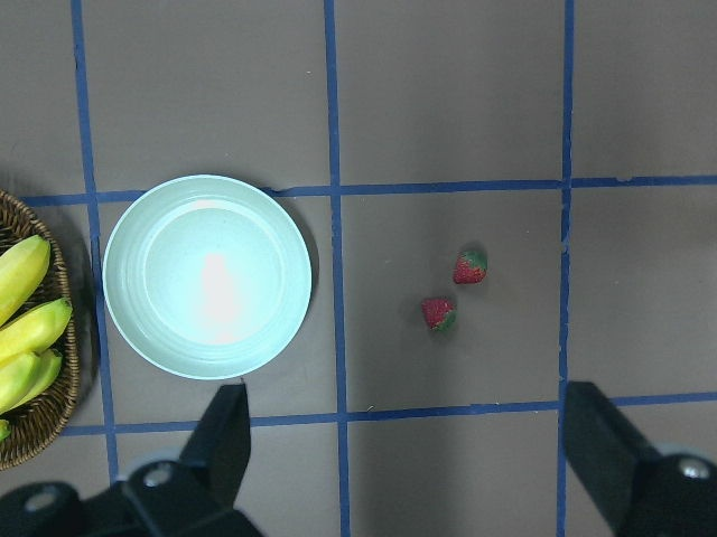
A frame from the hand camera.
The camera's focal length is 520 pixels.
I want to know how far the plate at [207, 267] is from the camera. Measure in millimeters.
The plate at [207, 267] sits about 517 millimeters away.

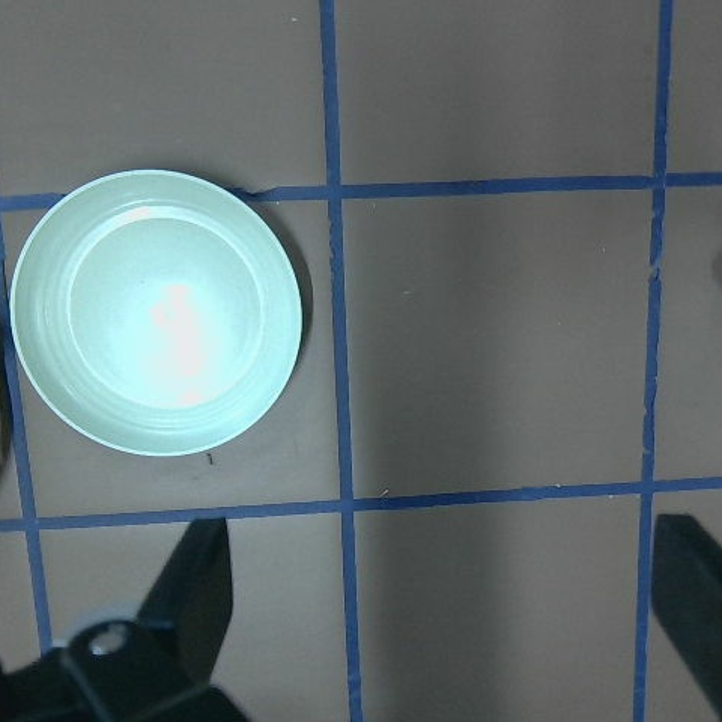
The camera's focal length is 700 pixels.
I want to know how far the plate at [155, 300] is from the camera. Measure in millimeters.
The plate at [155, 300] sits about 498 millimeters away.

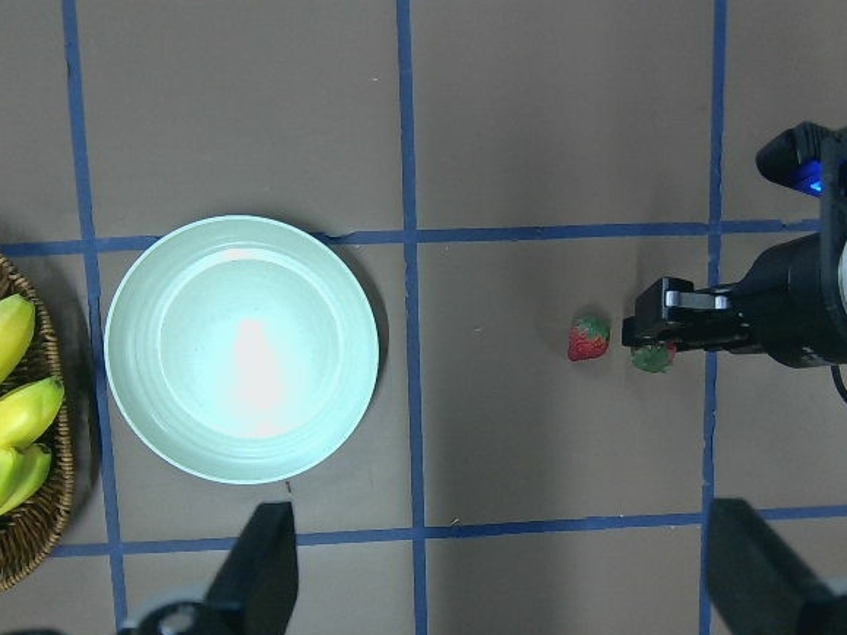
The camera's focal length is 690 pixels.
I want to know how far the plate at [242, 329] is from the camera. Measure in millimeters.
The plate at [242, 329] sits about 513 millimeters away.

